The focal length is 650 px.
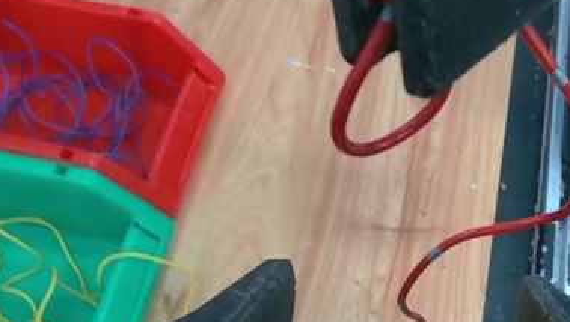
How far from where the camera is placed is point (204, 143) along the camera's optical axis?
493 mm

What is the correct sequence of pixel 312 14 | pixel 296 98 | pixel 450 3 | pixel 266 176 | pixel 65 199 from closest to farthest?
1. pixel 450 3
2. pixel 65 199
3. pixel 266 176
4. pixel 296 98
5. pixel 312 14

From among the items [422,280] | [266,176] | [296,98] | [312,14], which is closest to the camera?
[422,280]

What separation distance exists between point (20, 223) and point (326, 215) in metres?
0.196

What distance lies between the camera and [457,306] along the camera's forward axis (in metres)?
0.430

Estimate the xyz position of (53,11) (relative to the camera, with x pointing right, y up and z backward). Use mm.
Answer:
(-146, 96, -461)

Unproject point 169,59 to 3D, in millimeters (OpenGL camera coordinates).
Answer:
(-76, 69, -474)

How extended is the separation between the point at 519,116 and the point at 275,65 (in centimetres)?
20.2

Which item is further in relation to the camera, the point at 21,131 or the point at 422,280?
the point at 21,131

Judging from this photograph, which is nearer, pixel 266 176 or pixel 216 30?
pixel 266 176

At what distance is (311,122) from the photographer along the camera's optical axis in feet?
1.655

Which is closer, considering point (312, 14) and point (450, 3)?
point (450, 3)

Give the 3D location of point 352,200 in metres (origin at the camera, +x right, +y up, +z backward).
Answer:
(0.049, -0.029, -0.470)

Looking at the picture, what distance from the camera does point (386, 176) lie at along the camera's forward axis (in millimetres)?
481

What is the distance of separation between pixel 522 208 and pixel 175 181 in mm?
251

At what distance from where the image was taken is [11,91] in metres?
0.497

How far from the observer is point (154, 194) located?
41.9 cm

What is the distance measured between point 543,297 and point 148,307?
35.2 centimetres

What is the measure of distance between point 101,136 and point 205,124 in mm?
74

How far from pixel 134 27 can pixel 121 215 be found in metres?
0.128

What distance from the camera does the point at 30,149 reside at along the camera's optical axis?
0.396 meters

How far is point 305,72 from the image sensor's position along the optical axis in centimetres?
52.8

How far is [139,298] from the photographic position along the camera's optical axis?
398mm
